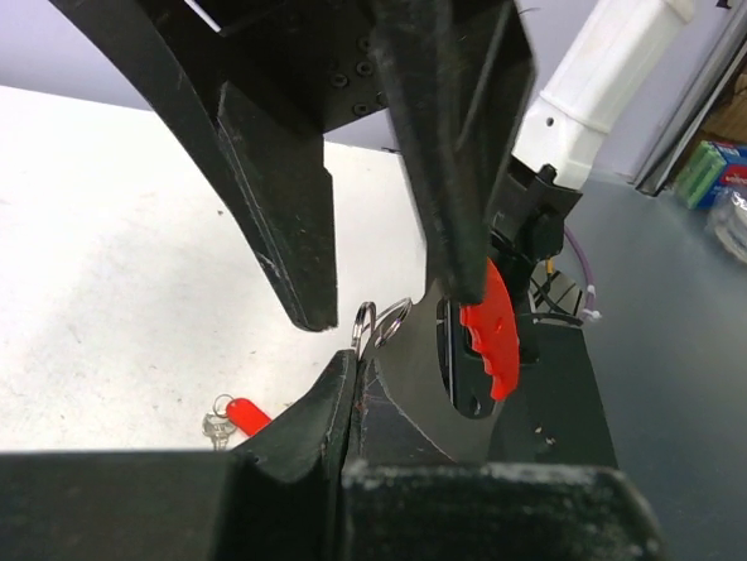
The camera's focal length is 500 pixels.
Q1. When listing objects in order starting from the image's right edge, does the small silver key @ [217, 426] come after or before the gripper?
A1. after

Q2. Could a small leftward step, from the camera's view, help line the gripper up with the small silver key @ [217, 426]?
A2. yes

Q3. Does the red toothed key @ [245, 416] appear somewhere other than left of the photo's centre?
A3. no

